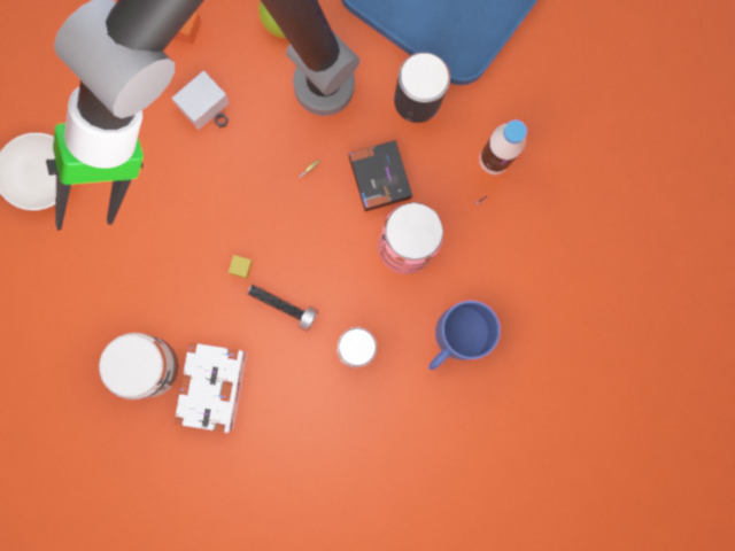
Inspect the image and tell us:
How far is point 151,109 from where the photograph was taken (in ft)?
4.223

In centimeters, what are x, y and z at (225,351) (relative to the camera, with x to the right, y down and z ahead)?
(-20.0, 10.7, 118.2)

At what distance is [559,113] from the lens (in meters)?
1.313

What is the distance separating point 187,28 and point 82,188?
0.952ft

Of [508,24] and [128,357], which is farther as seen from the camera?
[508,24]

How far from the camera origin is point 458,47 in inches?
51.80

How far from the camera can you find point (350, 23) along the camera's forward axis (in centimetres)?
131.6

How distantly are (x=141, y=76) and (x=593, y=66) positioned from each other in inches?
32.57

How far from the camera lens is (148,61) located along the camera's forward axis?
724mm

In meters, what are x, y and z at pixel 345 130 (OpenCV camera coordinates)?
(-0.035, -0.224, 1.296)

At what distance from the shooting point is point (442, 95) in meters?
1.205

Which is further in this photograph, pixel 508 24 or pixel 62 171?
pixel 508 24

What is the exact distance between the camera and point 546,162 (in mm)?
1303

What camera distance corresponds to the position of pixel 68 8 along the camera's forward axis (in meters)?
1.301

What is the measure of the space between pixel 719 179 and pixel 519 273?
35.1cm

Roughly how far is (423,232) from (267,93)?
0.358 m

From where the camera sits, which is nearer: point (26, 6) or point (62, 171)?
point (62, 171)
